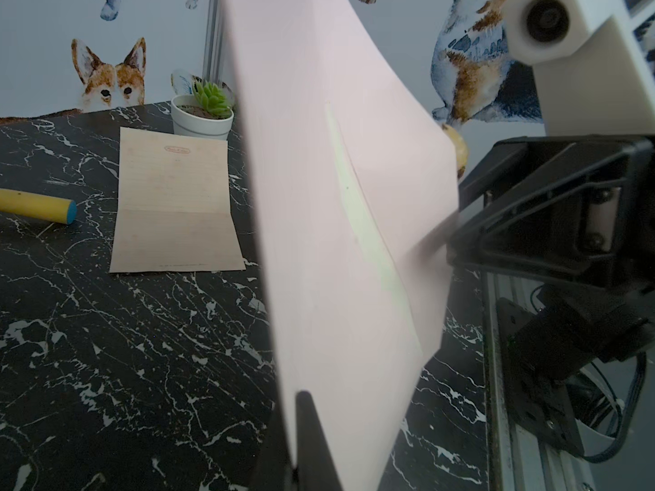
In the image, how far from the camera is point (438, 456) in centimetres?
28.2

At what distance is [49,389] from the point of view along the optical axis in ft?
0.651

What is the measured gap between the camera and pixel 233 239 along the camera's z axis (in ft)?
1.249

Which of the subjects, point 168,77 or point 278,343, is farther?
point 168,77

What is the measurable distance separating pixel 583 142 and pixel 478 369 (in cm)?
29.2

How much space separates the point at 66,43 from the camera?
0.432m

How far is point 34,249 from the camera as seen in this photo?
0.265m

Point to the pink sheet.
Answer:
(341, 207)

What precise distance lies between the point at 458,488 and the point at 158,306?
300 mm

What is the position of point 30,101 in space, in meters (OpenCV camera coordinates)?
(-0.461, -0.210, 0.417)

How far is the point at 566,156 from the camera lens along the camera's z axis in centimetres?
15.6

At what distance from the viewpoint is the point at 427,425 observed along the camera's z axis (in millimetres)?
299

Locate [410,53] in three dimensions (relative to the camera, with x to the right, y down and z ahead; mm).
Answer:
(156, -348, 594)

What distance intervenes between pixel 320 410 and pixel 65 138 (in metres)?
0.535

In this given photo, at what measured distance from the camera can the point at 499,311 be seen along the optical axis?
1.560ft

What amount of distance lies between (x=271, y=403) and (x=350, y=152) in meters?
0.211

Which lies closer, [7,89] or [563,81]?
[563,81]

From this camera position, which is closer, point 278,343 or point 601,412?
point 278,343
